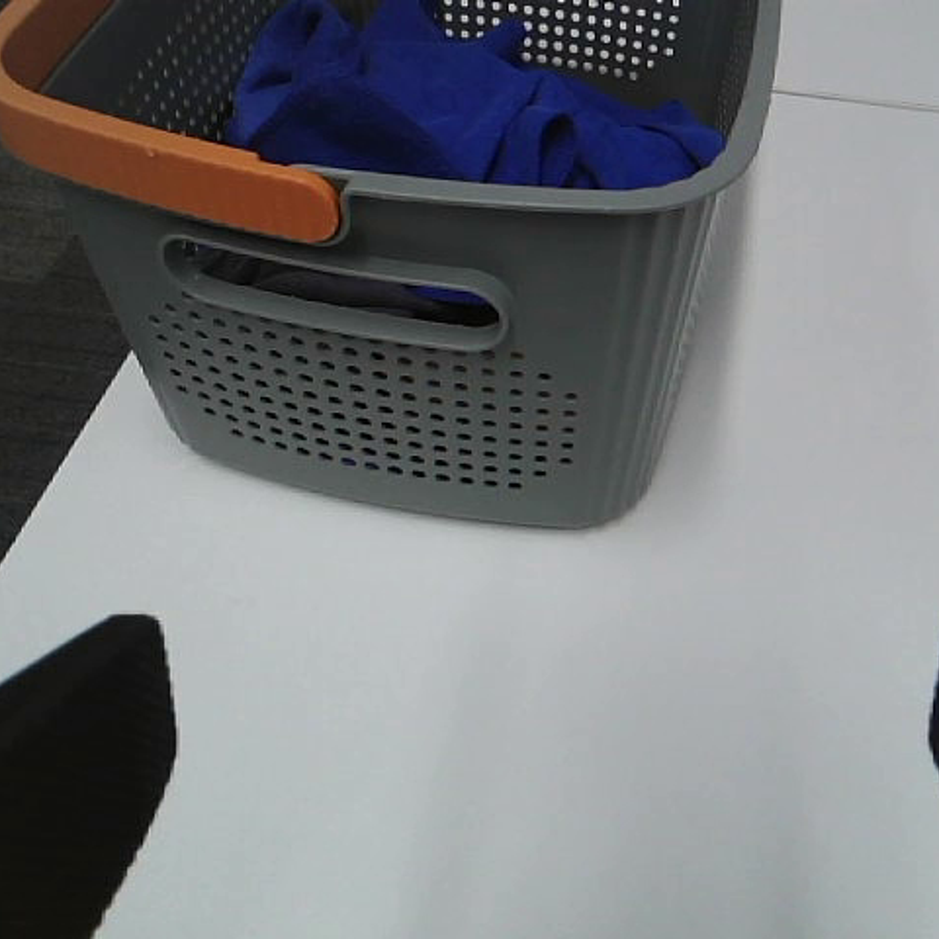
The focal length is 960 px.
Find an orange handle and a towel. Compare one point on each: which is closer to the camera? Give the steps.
Orange handle: pixel (130, 165), depth ≈ 29.4 cm
Towel: pixel (462, 100), depth ≈ 48.9 cm
Depths: 29.4 < 48.9
Closer: orange handle
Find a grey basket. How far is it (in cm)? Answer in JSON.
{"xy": [423, 392], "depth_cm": 36.1}
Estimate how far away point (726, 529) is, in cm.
43.9
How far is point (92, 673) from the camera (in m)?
0.100
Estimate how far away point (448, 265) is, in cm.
30.6
